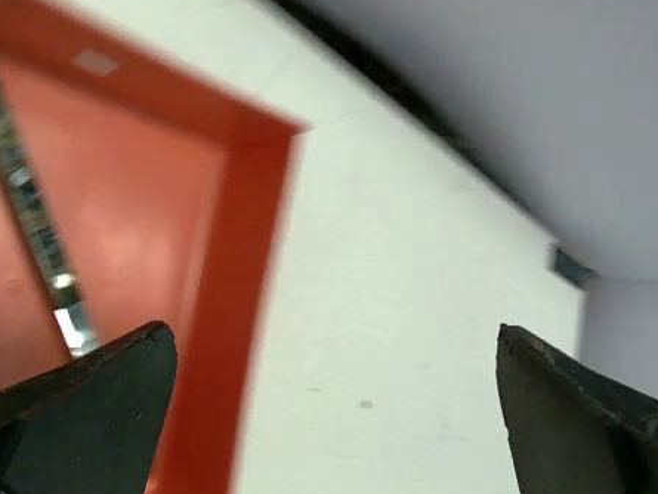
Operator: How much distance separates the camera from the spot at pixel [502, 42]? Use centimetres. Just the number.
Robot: 35.7
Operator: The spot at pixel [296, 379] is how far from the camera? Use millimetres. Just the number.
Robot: 367
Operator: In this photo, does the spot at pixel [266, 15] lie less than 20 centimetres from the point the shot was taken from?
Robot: No.
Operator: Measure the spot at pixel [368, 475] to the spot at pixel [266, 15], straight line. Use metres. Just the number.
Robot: 0.318
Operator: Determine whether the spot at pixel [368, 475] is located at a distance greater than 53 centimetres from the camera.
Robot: No.
